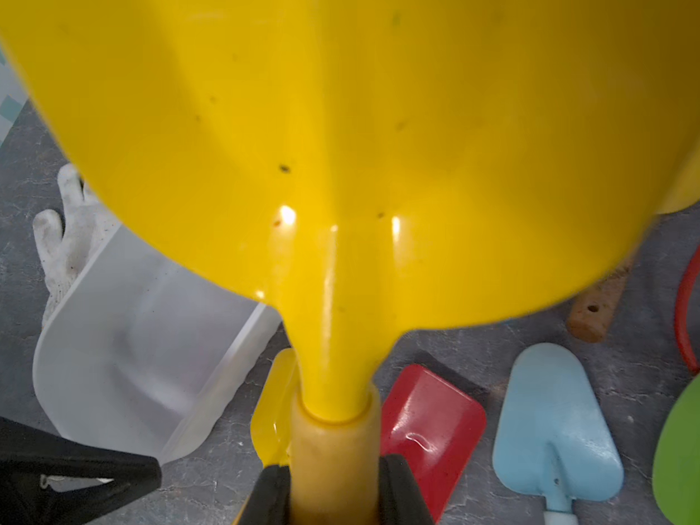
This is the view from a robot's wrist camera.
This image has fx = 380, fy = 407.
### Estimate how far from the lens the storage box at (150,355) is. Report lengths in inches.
13.6 inches

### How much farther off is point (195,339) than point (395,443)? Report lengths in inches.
2.6 inches

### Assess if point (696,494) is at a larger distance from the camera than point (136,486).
yep

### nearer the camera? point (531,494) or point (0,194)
point (531,494)

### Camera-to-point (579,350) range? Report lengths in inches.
10.8 inches

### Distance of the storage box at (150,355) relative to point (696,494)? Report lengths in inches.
16.4 inches

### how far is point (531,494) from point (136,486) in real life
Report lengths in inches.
9.5 inches

